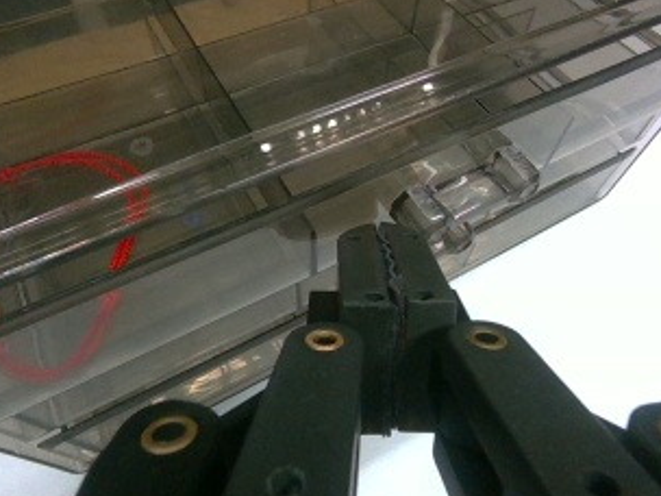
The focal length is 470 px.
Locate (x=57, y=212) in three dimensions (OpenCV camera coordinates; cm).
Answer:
(-4.2, -0.5, 7.2)

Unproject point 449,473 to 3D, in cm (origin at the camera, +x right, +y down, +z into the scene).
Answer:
(1.9, 3.6, 7.4)

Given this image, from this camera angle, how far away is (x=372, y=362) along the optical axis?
3.05 inches

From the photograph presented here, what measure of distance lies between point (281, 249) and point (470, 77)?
48 mm

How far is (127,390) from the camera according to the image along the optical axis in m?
0.109

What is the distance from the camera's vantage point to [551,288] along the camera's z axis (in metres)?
0.190

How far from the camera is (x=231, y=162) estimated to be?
0.076 meters

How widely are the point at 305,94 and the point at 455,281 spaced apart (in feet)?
0.387

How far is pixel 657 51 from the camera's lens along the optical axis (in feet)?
0.363

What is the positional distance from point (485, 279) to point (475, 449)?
0.132m

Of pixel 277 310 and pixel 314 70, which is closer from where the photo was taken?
pixel 277 310

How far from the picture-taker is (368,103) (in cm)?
9.3

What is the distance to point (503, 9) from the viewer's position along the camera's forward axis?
0.215m

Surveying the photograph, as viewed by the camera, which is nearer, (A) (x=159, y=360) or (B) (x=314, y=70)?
(A) (x=159, y=360)

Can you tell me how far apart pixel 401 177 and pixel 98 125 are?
184mm

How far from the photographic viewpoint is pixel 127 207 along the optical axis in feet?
0.237

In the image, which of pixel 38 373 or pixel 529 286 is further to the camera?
pixel 529 286

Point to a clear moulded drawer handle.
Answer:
(464, 192)
